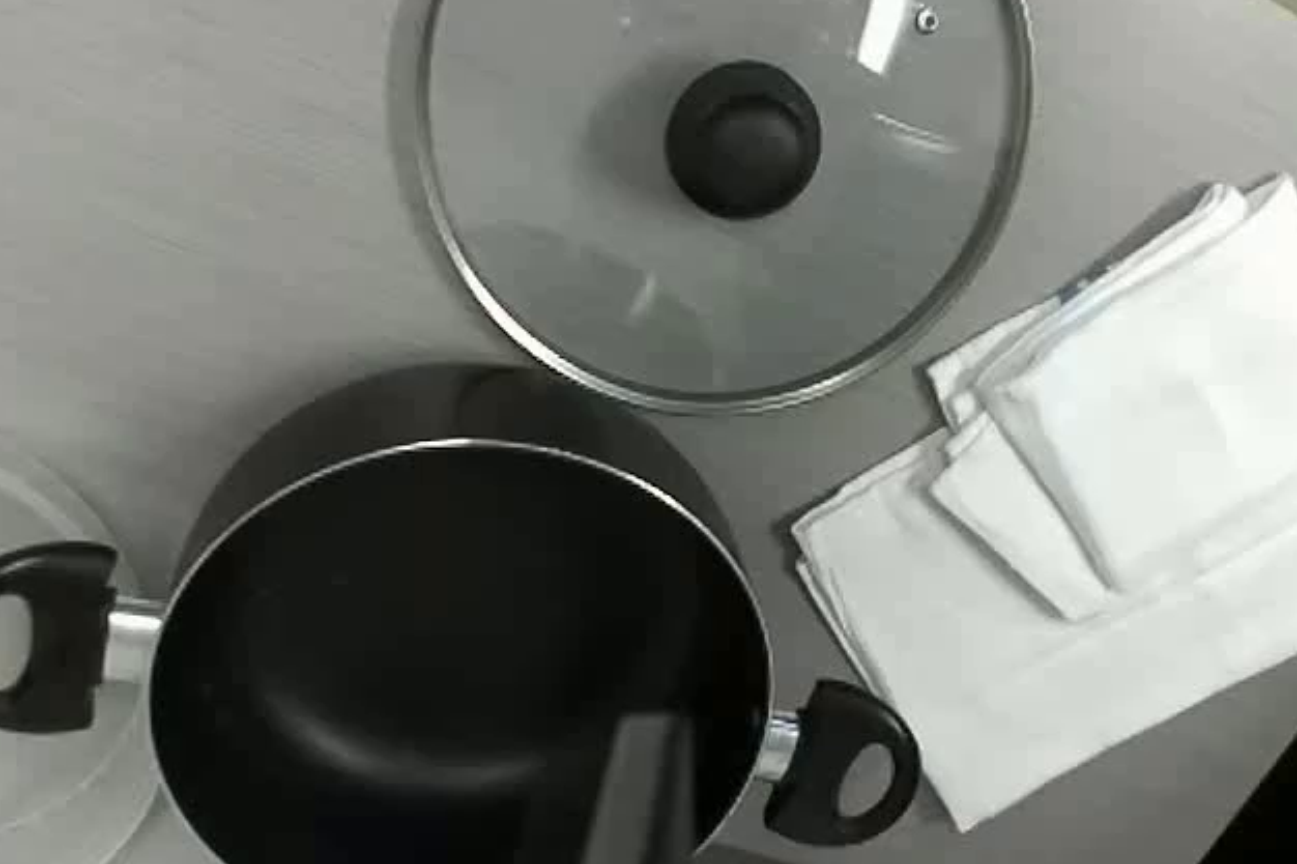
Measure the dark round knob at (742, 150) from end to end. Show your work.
True span ≈ 5.5 cm
Edges: (742, 63), (742, 218)
Span in pixels = 218 - 63 = 155 px
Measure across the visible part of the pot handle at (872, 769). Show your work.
True span ≈ 5.8 cm
Edges: (789, 758), (920, 776)
Span in pixels = √((920 - 789)² + (776 - 758)²) = 132 px
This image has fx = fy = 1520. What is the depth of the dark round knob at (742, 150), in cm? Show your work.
Depth = focal length · true span / span in pixels = 1520 · 5.5 / 155 = 53.9 cm
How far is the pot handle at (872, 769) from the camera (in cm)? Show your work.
Depth = focal length · true span / span in pixels = 1520 · 5.8 / 132 = 66.8 cm
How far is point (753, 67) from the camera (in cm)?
56.2
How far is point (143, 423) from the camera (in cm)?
61.7
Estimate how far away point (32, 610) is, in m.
0.540
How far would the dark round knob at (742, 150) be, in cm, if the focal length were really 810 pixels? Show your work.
Depth = focal length · true span / span in pixels = 810 · 5.5 / 155 = 28.7 cm
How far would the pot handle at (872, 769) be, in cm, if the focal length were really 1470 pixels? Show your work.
Depth = focal length · true span / span in pixels = 1470 · 5.8 / 132 = 64.6 cm
